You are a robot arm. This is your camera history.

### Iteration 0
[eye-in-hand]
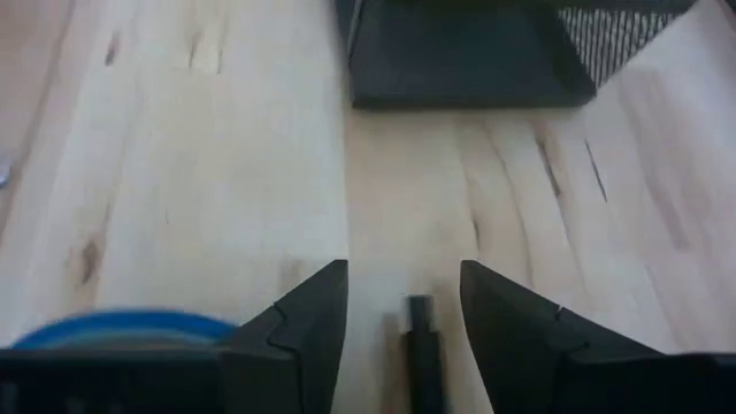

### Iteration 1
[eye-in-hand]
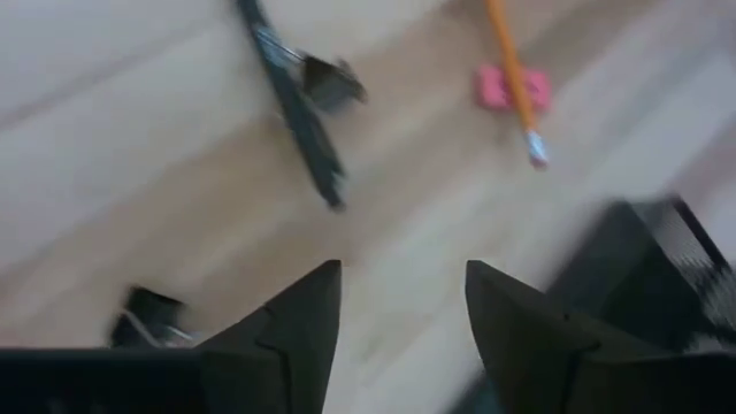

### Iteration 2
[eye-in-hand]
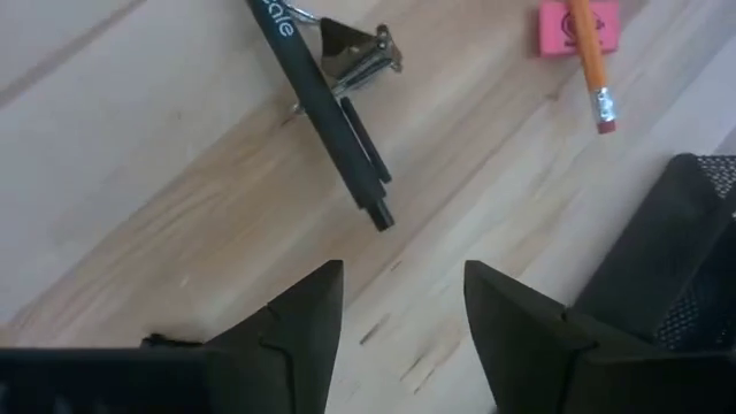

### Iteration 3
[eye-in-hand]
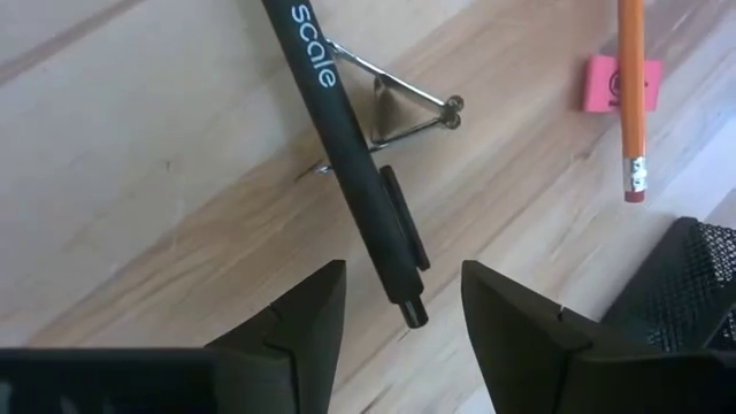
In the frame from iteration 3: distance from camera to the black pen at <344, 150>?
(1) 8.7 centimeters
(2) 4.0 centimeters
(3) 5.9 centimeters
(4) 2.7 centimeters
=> (1)
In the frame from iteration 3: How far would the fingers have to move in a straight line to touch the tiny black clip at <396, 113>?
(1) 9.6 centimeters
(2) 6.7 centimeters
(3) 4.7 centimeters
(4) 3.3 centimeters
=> (3)
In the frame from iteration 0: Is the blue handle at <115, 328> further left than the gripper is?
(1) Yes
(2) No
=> (1)
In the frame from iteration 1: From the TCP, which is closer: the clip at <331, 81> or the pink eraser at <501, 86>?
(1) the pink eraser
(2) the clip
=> (2)
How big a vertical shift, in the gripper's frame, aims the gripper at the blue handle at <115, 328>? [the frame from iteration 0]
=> 0.5 centimeters down
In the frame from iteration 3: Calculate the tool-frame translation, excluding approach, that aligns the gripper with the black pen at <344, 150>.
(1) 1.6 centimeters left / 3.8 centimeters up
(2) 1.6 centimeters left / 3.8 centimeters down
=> (1)
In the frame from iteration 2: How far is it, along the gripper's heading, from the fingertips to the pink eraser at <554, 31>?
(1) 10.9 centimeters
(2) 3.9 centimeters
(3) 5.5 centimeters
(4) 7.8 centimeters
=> (4)
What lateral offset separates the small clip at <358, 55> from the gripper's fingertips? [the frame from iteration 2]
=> 1.4 centimeters left
